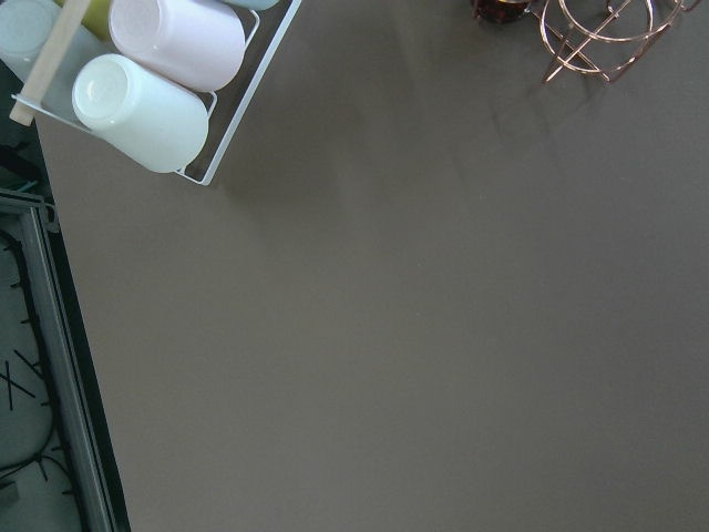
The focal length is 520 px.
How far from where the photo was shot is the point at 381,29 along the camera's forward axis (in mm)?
496

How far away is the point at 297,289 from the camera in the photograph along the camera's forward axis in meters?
0.51

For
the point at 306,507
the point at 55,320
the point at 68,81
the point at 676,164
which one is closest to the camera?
the point at 68,81

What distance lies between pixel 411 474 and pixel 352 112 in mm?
353

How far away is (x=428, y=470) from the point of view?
489 mm

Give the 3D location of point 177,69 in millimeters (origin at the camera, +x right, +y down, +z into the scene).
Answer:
(-134, -152, 391)

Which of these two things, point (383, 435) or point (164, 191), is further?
point (164, 191)

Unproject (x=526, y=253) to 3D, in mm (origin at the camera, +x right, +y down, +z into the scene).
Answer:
(159, -15, 477)

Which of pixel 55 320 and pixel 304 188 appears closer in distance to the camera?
pixel 304 188

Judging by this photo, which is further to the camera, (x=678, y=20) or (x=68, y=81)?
(x=678, y=20)

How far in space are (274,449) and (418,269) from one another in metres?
0.23

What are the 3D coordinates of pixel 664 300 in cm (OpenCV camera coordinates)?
(27.6, 2.9, 46.0)

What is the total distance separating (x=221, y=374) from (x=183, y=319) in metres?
0.07

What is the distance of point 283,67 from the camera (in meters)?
0.51

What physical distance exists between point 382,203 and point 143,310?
26.8cm

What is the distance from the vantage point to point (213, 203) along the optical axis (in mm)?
520

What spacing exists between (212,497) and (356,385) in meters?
0.19

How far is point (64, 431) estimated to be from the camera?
4.375 ft

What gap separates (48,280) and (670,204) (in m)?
1.39

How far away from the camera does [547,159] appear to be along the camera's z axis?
474mm

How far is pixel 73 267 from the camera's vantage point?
1.772ft

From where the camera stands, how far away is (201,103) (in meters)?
0.43

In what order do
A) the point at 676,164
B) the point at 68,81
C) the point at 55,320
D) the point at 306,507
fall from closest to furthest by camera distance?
the point at 68,81
the point at 676,164
the point at 306,507
the point at 55,320
